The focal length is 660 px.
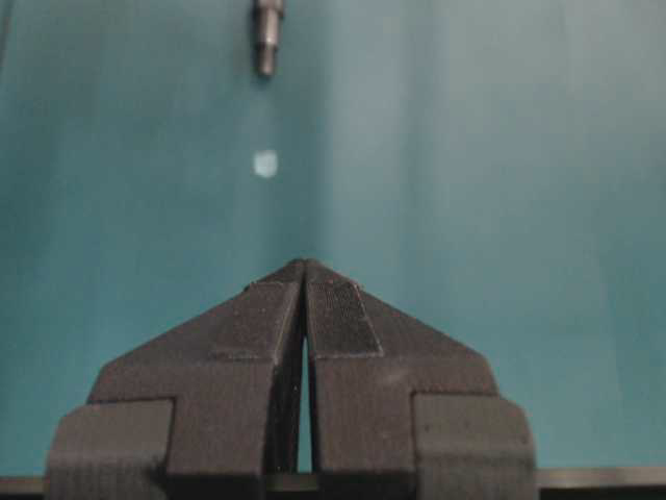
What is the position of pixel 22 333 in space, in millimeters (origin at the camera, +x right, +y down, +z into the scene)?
(-126, 37, 279)

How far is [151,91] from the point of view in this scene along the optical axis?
0.329m

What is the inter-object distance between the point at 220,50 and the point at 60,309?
0.153m

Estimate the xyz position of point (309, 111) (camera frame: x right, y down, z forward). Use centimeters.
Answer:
(-0.6, -6.7, 33.3)

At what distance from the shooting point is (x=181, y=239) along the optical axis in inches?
11.87

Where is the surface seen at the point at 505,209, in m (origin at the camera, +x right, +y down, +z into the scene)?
(0.089, -0.018, 0.321)

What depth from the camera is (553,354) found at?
29.5cm

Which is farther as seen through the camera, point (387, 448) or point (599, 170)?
point (599, 170)

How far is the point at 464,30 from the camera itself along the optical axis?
360 mm

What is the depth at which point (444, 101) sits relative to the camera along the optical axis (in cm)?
34.1

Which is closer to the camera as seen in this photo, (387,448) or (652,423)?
(387,448)

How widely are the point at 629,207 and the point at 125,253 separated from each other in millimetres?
242

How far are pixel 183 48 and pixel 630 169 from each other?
23.5 cm

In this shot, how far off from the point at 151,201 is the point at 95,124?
0.050 metres

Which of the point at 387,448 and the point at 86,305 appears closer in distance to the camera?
the point at 387,448

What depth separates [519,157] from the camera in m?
0.332

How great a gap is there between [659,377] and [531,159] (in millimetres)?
118

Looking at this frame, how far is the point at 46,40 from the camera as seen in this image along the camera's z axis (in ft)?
1.103

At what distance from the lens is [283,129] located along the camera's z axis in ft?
1.075

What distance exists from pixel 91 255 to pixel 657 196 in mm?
274

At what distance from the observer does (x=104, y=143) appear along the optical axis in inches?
12.45
